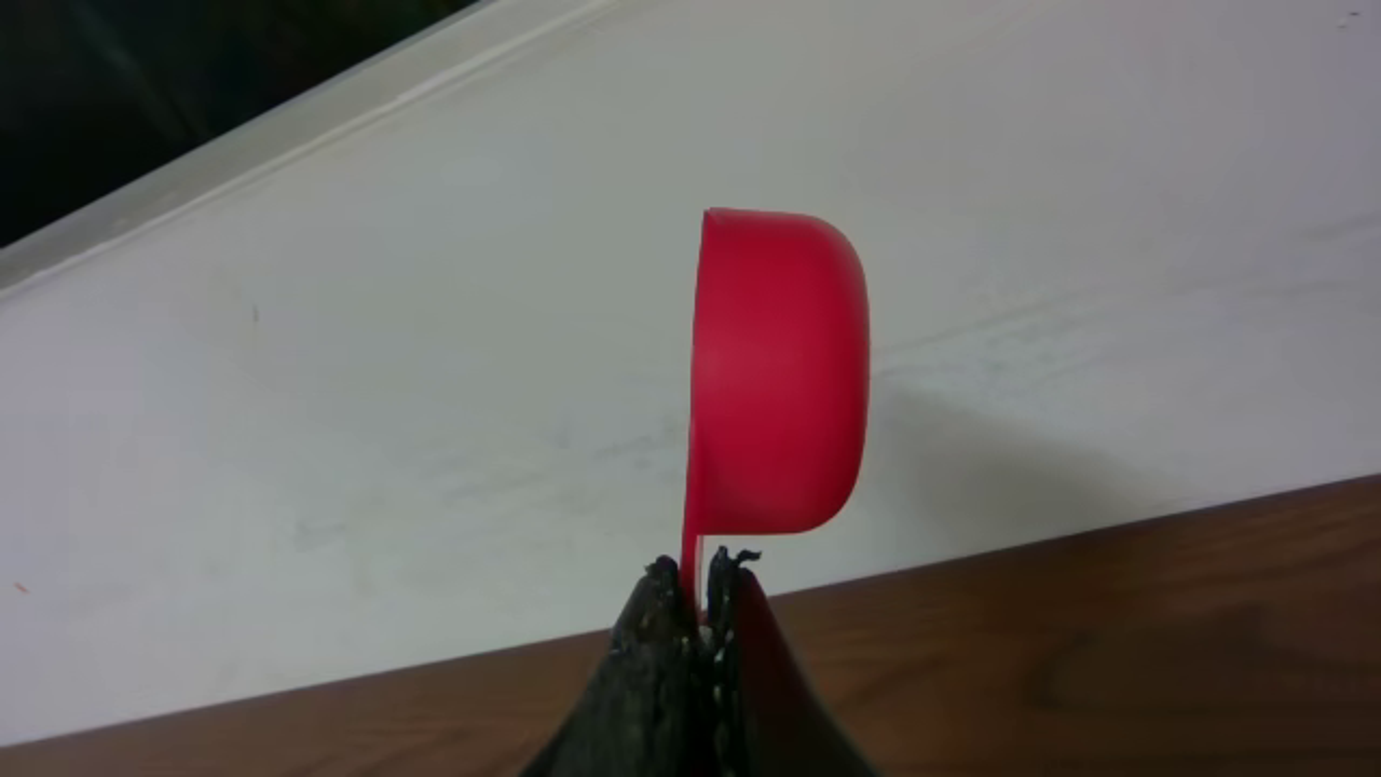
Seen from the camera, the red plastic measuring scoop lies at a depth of 93 millimeters.
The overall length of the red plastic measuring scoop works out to 47 millimeters.
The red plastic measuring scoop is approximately 24 millimeters in width.
